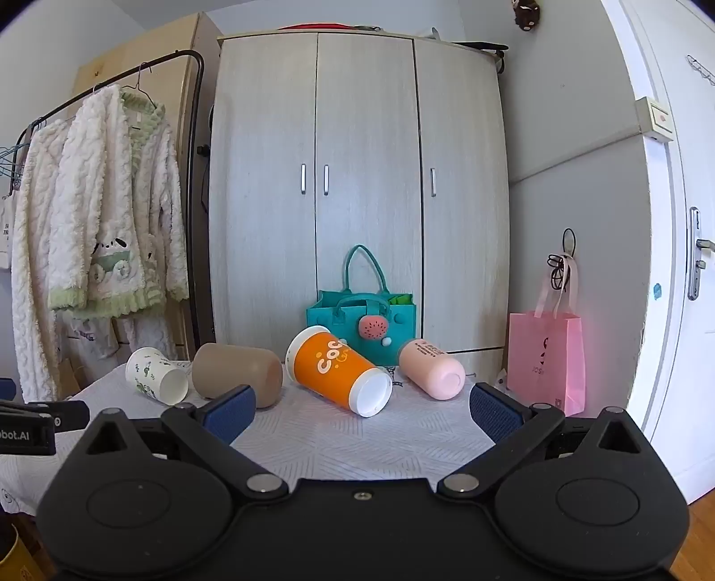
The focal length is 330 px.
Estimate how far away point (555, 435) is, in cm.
7.5
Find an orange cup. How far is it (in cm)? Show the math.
Location: (318, 362)
Edges: (326, 397), (351, 349)
Size in the image = sqrt((351 - 326)**2 + (397 - 349)**2) = 54 px
Actual size ~ 6.7 cm
Depth = focal length * actual size / size in the image = 330 * 6.7 / 54 = 40.9 cm
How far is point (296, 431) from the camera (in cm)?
34.6
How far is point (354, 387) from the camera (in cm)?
37.1
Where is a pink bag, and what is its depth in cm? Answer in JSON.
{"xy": [547, 364], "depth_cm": 81.8}
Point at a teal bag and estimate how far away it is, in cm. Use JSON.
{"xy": [338, 311], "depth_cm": 87.5}
